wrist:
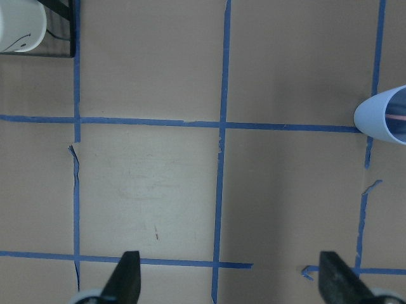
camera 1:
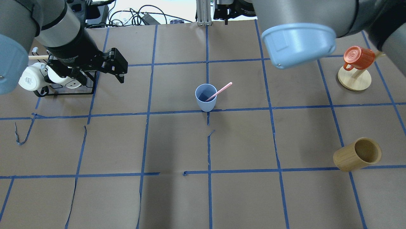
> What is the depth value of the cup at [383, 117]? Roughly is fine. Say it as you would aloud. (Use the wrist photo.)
Thirty-eight centimetres.
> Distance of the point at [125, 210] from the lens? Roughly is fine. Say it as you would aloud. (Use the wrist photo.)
Fifty centimetres.
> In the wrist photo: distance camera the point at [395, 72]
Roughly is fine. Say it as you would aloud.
Forty-seven centimetres.
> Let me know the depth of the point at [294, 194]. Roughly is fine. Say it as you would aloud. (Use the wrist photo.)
Forty-nine centimetres.
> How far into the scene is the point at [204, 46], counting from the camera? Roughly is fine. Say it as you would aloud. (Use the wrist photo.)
Forty-seven centimetres.
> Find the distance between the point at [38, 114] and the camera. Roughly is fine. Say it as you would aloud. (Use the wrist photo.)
Forty-nine centimetres.
